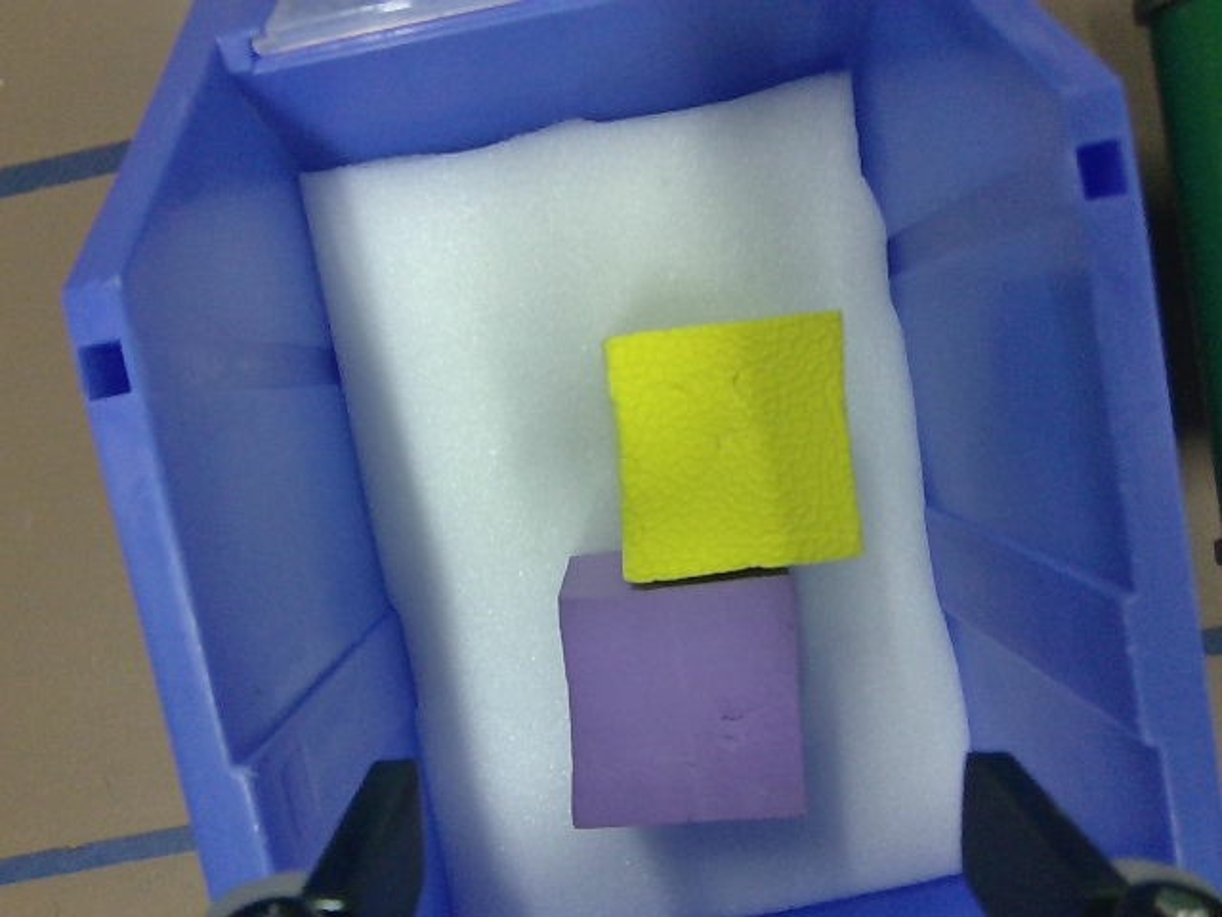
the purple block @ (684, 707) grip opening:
0.056 m.
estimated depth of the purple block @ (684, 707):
0.219 m.
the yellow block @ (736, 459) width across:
0.055 m.
